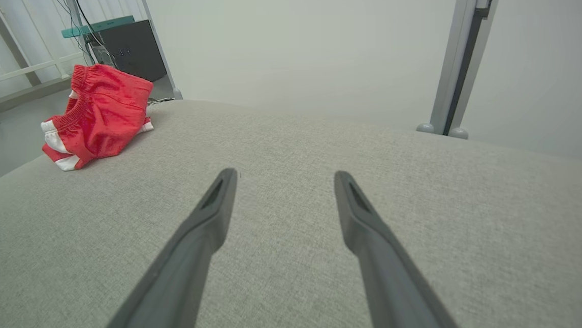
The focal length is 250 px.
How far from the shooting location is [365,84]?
62.4 cm

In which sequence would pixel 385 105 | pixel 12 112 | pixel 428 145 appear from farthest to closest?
pixel 12 112 → pixel 385 105 → pixel 428 145

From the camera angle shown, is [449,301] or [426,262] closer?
[449,301]

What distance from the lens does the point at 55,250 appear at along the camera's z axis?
230 millimetres

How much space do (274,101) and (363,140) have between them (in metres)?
0.531

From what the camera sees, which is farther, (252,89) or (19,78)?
(19,78)

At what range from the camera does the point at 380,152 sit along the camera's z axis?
0.994 feet

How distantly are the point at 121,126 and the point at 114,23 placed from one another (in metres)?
1.950

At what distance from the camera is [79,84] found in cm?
36.3

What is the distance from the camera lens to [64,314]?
7.11 inches

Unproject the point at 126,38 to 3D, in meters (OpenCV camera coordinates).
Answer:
(-1.239, -0.941, 1.810)

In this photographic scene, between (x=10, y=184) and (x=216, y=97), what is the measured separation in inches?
27.02

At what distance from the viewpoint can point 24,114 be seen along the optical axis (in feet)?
5.834

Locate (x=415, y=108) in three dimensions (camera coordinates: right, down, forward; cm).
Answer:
(29.7, -13.2, 59.2)

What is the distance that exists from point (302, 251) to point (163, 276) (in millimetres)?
144

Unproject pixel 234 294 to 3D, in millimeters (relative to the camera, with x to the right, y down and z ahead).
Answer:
(-40, 93, 175)

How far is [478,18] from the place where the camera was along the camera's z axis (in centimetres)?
45.6

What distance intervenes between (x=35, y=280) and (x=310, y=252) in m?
0.247

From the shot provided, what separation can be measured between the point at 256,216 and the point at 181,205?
85mm

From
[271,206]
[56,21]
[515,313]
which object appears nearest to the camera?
[515,313]

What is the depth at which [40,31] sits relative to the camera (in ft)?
6.009

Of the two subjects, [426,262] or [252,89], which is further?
[252,89]

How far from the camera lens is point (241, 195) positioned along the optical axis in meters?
0.257
